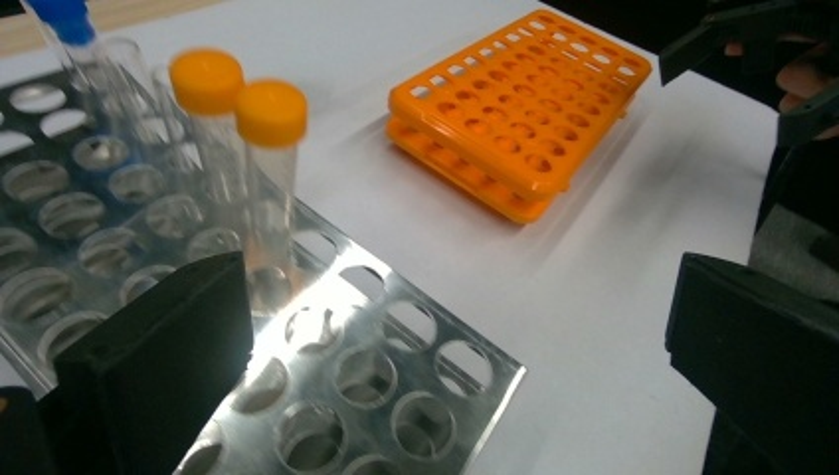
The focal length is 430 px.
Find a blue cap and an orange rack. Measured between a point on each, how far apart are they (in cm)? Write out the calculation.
Blue cap: at (68, 28), depth ≈ 15.7 cm
Orange rack: at (505, 113), depth ≈ 29.1 cm
Offset in the image plane ≈ 18.7 cm
Depth offset = 29.1 - 15.7 = 13.4 cm
Straight-line distance = sqrt(offset in the image plane^2 + depth offset^2) = sqrt(18.7^2 + 13.4^2) = 23.0 cm
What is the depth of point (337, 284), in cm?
15.6
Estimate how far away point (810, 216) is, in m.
1.239
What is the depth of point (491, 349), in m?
0.151
